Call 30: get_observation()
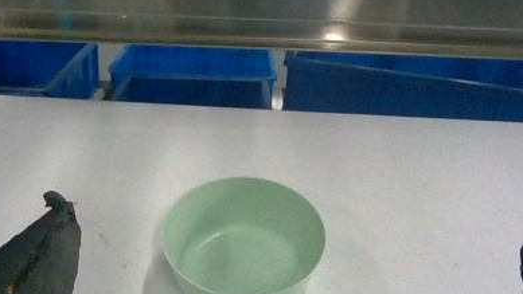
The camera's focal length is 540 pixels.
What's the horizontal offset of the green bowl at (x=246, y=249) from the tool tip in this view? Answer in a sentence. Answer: The TCP must translate sideways to align with the green bowl at (x=246, y=249), by 2.2 cm left.
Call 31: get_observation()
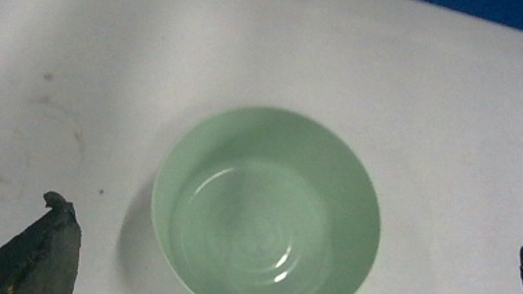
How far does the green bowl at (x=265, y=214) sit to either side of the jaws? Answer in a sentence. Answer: Seen from the wrist camera, the green bowl at (x=265, y=214) is offset from the fingertips by 0.7 cm left.
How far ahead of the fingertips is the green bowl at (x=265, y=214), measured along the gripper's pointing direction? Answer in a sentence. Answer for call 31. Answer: The forward distance from the fingertips along the tool axis to the green bowl at (x=265, y=214) is 16.6 cm.
